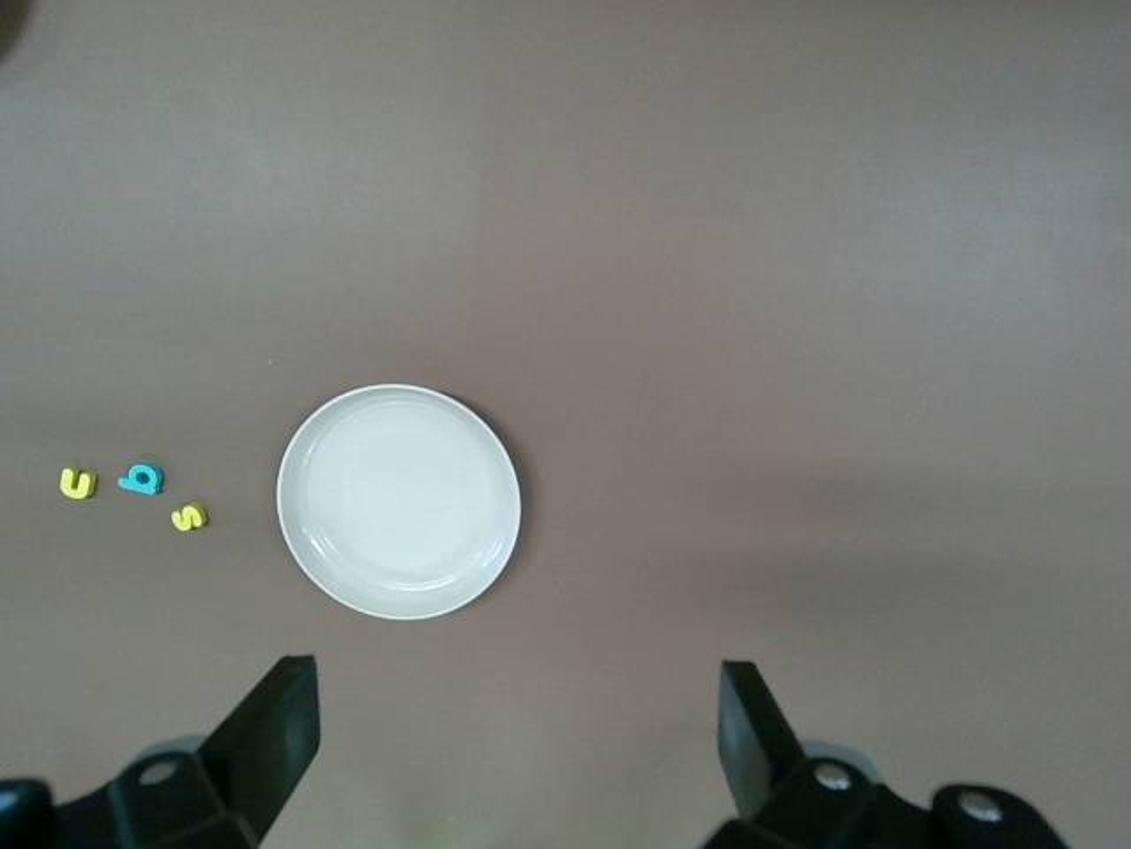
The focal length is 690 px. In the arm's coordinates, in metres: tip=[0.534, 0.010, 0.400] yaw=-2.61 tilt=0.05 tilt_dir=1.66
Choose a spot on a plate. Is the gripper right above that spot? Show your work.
Plate: at (398, 499)
Where the gripper would land: (562, 419)
Gap right in the image ≈ -0.140 m
Gap up in the image ≈ -0.066 m
Image right, in the arm's axes = (cos(yaw), sin(yaw)) = (cos(-2.61), sin(-2.61)) = (-0.862, -0.507)
Image up, in the arm's axes = (-sin(yaw), cos(yaw)) = (0.507, -0.862)
Move = gap right × image right + gap up × image up = -0.140 × (-0.862, -0.507) + (-0.066) × (0.507, -0.862) = (0.087, 0.128) m
Goal = tip + move = (0.534, 0.010) + (0.087, 0.128) = (0.621, 0.138) m
Distance to move = √(0.087² + 0.128²) = 0.155 m
Lined up (within 0.02 m)? 0.155 ≥ 0.02, so no
